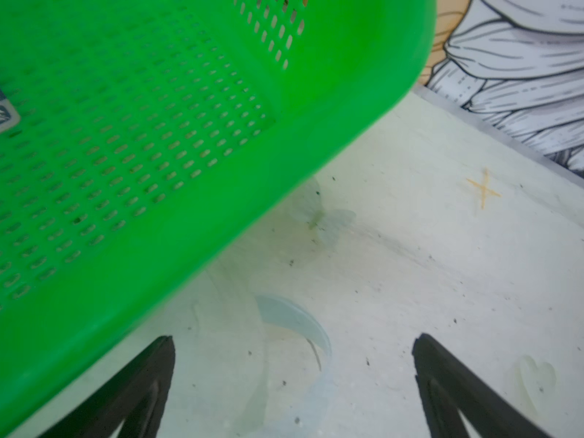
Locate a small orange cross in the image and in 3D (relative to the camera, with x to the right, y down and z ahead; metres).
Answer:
(484, 189), at (0.160, -0.023, 0.201)

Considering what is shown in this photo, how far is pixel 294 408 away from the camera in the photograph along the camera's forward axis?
0.457 feet

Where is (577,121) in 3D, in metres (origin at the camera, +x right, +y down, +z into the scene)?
(0.254, -0.081, 0.213)

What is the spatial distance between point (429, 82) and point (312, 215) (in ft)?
0.589

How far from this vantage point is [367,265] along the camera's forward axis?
0.165 m

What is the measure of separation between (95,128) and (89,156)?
0.015m

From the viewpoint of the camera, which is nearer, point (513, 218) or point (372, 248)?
point (372, 248)

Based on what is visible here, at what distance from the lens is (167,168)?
14.1cm

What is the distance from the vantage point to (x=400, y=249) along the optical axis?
173 millimetres

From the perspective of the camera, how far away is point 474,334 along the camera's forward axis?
17.4 centimetres

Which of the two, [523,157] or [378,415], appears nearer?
[378,415]

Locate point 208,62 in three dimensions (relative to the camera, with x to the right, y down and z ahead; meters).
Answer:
(-0.054, -0.094, 0.155)

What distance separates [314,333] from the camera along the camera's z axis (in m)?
0.149

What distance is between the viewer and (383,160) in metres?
0.183

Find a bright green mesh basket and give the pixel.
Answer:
[143,152]

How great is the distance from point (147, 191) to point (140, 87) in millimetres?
60

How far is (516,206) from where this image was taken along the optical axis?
0.206 metres

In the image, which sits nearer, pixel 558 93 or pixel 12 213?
pixel 12 213
